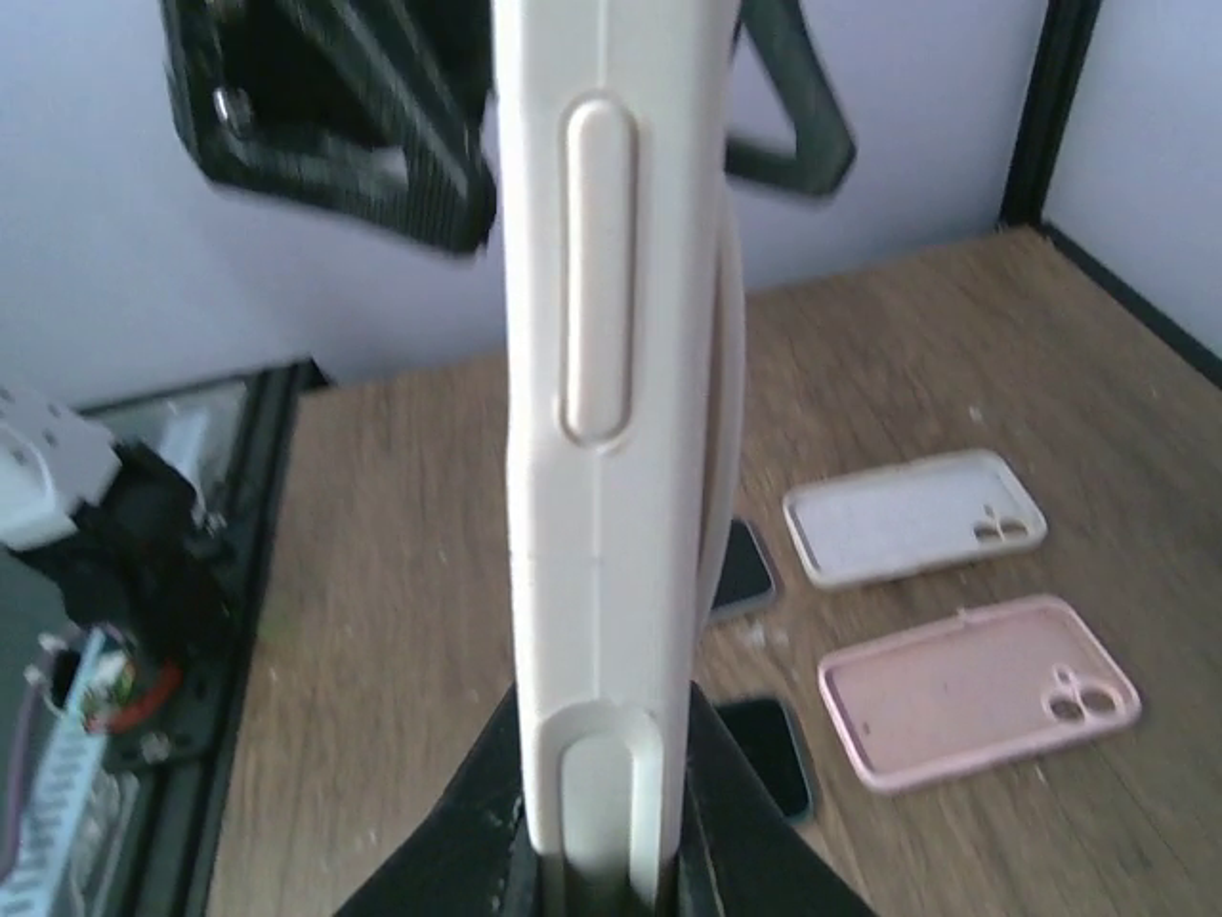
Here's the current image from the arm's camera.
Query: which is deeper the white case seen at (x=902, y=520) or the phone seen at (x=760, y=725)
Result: the white case
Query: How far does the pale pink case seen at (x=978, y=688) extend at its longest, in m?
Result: Best guess, 0.157 m.
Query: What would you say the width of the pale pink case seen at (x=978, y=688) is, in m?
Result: Just about 0.083 m.
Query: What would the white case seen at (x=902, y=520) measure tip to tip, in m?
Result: I'd guess 0.157 m.
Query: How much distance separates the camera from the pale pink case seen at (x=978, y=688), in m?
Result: Looks like 0.405 m.
